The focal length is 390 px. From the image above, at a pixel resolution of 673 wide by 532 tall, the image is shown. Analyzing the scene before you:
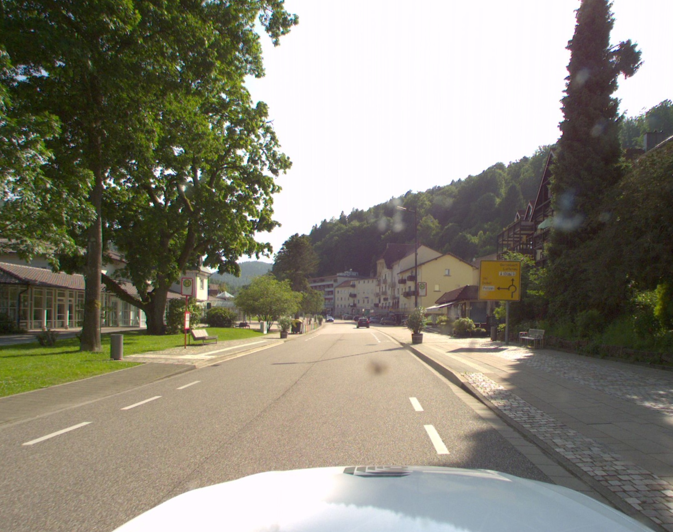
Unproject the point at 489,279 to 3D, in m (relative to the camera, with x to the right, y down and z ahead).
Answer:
(7.73, 0.68, 19.28)

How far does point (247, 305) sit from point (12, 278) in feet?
59.7

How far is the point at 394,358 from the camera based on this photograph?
14.1 m

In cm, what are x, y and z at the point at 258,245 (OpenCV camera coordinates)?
(-725, -173, 3897)

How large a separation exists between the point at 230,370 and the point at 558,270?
1565 cm

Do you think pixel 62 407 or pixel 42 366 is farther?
pixel 42 366

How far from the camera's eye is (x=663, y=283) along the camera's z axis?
13.6 m

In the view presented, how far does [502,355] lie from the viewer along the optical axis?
12959 mm

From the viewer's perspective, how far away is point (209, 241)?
1323 inches

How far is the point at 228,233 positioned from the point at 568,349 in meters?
20.6

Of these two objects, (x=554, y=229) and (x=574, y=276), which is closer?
(x=574, y=276)

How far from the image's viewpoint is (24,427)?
5.97m

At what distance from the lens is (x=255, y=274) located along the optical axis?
45382mm

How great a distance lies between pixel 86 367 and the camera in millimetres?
11264

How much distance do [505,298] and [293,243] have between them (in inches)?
2233

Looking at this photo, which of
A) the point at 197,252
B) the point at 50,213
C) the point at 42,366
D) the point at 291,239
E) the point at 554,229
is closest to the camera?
the point at 50,213

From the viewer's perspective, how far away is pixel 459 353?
14.0 meters

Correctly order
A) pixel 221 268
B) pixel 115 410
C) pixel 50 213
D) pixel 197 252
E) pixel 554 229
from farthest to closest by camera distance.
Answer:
1. pixel 197 252
2. pixel 221 268
3. pixel 554 229
4. pixel 50 213
5. pixel 115 410

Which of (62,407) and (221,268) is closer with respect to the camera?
(62,407)

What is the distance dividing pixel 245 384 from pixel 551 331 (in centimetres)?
1394

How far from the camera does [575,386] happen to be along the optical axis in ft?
23.8

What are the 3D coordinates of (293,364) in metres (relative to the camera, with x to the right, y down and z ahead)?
(-1.37, 3.29, 13.03)

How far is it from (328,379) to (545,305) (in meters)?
14.9
